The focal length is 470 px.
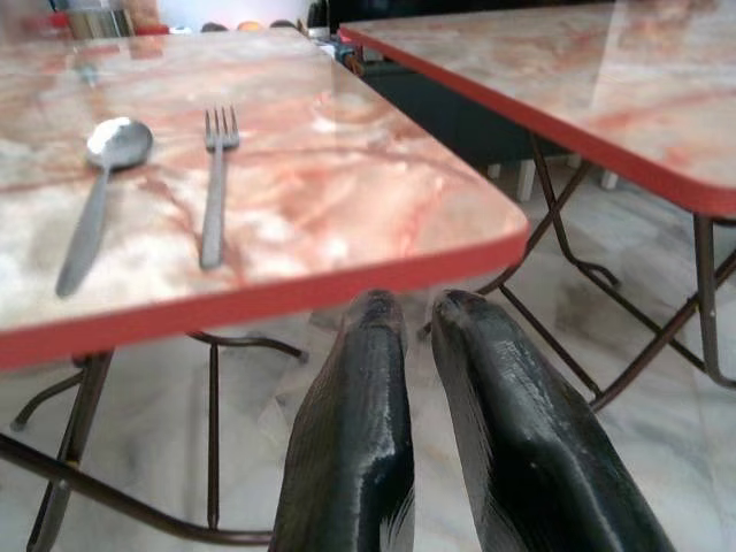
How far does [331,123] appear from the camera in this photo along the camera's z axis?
347 millimetres

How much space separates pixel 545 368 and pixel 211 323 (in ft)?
0.553

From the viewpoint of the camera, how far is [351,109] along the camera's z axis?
1.235 ft

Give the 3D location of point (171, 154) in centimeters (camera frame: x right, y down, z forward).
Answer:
(-12.8, -7.6, 30.1)

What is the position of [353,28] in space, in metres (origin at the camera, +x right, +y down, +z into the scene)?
(-0.026, -0.449, 0.851)

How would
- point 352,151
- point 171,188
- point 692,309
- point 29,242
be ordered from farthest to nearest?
point 692,309
point 352,151
point 171,188
point 29,242

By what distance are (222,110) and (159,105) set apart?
0.069 metres

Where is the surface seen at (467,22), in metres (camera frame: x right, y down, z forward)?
(0.174, -0.436, 0.807)

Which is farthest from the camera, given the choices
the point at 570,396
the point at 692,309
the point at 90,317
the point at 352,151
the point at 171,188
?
the point at 692,309

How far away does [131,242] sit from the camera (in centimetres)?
21.7

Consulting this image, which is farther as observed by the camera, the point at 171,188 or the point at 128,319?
the point at 171,188

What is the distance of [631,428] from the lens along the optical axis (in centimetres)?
96.8

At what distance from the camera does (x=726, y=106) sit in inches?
13.90

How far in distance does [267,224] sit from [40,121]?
28.2 centimetres

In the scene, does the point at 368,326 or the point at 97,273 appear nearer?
the point at 368,326

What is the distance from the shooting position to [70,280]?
0.195m

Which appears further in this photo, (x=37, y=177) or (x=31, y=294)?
(x=37, y=177)

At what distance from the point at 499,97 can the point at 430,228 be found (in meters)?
0.258

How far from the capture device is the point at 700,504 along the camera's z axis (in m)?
0.831

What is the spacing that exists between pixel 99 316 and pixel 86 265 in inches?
1.17

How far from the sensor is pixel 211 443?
2.729 feet

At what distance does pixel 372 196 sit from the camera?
252 mm

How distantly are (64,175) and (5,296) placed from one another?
0.402 feet
